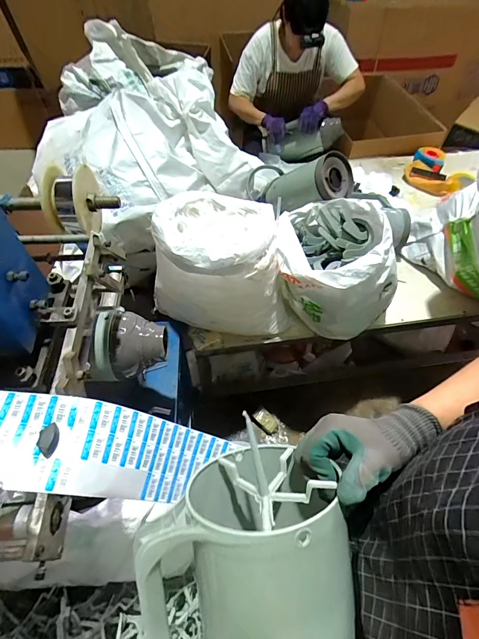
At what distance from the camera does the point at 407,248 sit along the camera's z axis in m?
1.37

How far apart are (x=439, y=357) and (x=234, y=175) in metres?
1.37

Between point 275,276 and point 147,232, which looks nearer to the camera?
point 275,276

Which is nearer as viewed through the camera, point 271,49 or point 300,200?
point 300,200

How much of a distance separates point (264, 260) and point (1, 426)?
2.259 feet

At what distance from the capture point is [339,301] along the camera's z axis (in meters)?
0.98

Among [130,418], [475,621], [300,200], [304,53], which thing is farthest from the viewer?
[304,53]

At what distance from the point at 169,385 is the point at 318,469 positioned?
677 mm

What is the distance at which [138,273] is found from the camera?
4.444ft

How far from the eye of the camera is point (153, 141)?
42.94 inches

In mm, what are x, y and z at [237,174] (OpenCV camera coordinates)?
(-9, -531, 1241)

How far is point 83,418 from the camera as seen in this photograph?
0.43 metres

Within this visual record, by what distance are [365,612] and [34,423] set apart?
0.40 metres

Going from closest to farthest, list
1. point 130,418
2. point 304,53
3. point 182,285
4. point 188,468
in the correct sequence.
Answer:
point 130,418
point 188,468
point 182,285
point 304,53

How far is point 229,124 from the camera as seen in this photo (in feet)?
5.76

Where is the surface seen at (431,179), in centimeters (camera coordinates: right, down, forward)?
(93.7, -68.6, 166.1)

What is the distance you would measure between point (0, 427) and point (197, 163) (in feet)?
3.56

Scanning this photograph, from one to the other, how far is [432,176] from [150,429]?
182.8 cm

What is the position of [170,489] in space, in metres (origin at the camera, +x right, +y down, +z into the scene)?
(-0.104, 0.257, 0.513)

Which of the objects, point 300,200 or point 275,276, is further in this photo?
point 300,200

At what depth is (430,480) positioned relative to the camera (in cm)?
26.4

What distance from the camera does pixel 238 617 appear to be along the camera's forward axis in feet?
0.96

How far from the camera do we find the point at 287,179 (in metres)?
1.29
